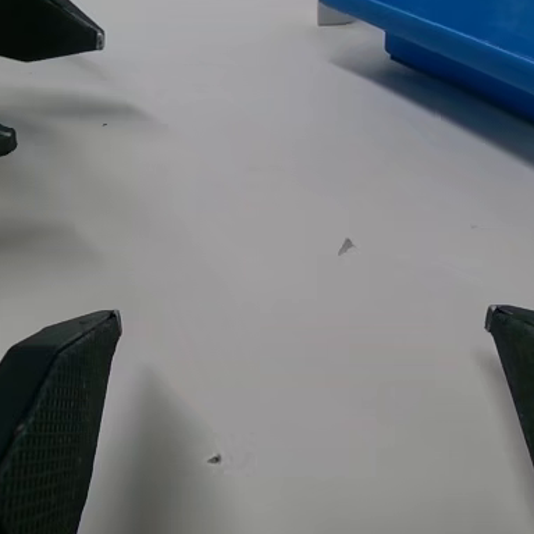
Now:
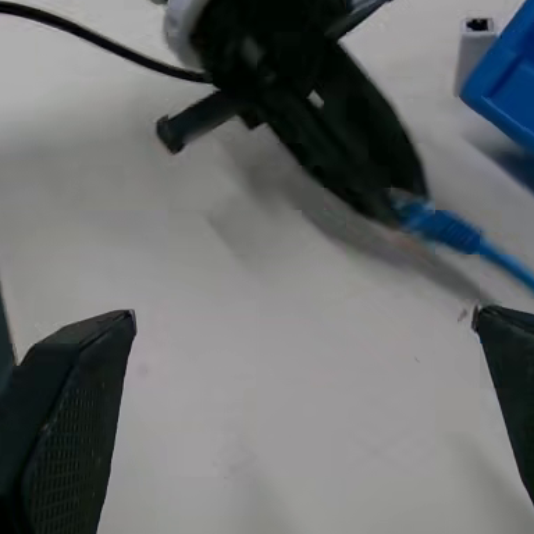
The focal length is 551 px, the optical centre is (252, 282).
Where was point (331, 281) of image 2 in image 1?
[162, 226]
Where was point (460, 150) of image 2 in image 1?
[331, 74]
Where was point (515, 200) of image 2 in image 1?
[403, 115]
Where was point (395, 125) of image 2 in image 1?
moved
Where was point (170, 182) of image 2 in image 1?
out of view
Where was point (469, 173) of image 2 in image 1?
[343, 94]
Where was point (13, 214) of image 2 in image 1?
out of view
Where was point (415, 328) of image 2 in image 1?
[281, 270]
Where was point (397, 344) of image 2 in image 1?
[255, 293]
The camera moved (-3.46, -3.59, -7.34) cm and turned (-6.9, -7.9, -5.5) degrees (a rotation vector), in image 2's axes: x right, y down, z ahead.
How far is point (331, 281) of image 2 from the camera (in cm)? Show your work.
Match in image 1: (162, 226)
Lens distortion: small
Corrected for the turn = (162, 226) rotated by (6.9, 7.9, 5.5) degrees = (247, 154)
Disparity in y = 154 - 281 = -127 px
Pixels from centre = 154 - 282 = -128 px
Depth = (focal length * move down - pixels from centre * move ahead) / disparity = (551 * (-3.59) - (-128) * (-7.34)) / (-127) = (-1978.09 - 939.52) / (-127) = -2917.61 / (-127) = 23.0 cm
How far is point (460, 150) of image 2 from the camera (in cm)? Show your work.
Match in image 1: (331, 74)
Lens distortion: small
Corrected for the turn = (331, 74) rotated by (6.9, 7.9, 5.5) degrees = (442, -1)
Disparity in y = -1 - 150 = -151 px
Pixels from centre = -1 - 282 = -283 px
Depth = (focal length * move down - pixels from centre * move ahead) / disparity = (551 * (-3.59) - (-283) * (-7.34)) / (-151) = (-1978.09 - 2077.22) / (-151) = -4055.31 / (-151) = 26.9 cm
